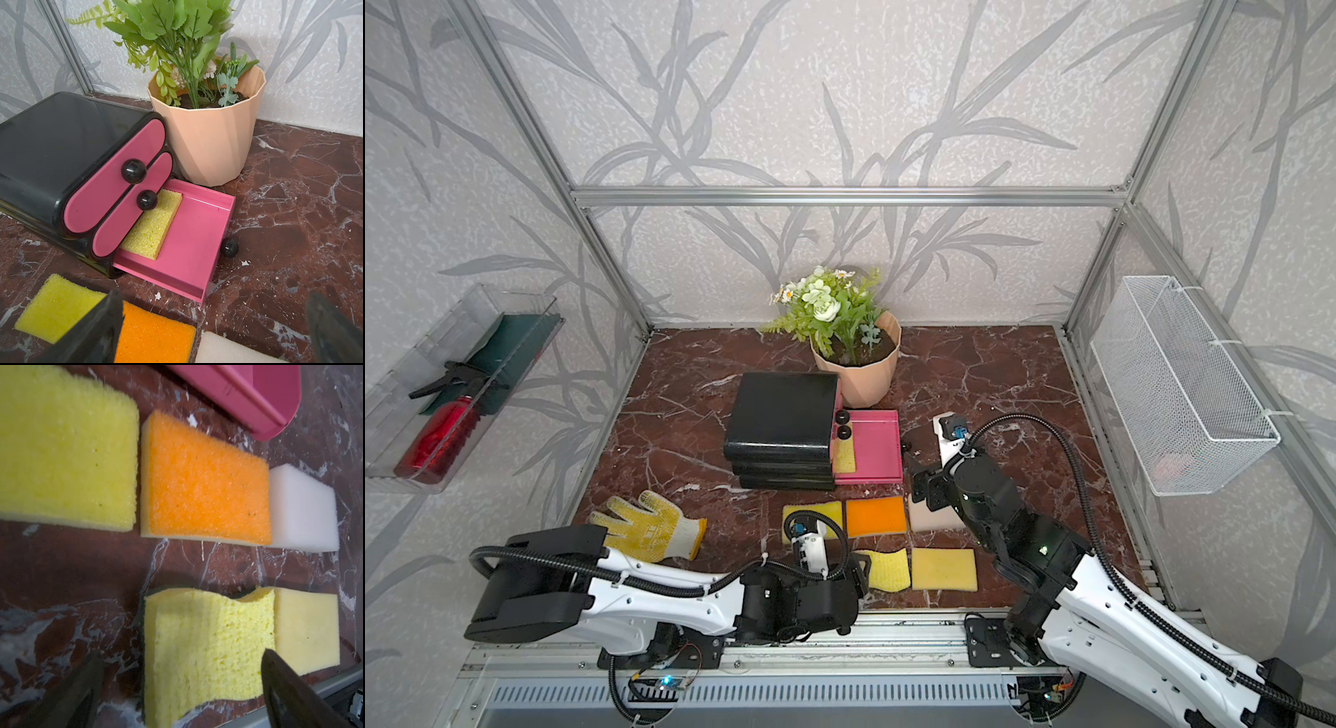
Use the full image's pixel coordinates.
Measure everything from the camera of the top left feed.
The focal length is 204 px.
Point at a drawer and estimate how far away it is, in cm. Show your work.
Location: (195, 239)
Opposite edges: (157, 284), (191, 183)
Span in the image = √((191 - 157)² + (284 - 183)²) = 107 px
True span ≈ 16.9 cm
Depth = focal length × true span / span in the image = 204 × 16.9 / 107 = 32.2 cm
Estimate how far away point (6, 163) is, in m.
0.23
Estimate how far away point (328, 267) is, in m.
0.32
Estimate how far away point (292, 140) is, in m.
0.52
